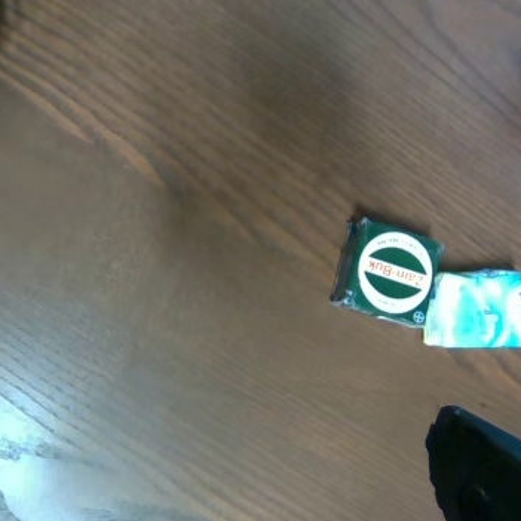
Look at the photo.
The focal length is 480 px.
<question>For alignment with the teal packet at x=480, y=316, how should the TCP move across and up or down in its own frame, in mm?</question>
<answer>Right: 200 millimetres, down: 106 millimetres.</answer>
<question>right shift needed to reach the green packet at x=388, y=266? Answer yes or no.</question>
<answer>Yes.</answer>
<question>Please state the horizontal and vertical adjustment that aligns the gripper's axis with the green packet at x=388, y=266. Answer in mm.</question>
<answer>Right: 135 millimetres, down: 74 millimetres.</answer>
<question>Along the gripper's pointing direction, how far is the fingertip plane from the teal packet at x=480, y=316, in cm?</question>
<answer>About 21.3 centimetres.</answer>
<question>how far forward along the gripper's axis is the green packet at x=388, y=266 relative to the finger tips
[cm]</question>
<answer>About 22.7 centimetres.</answer>
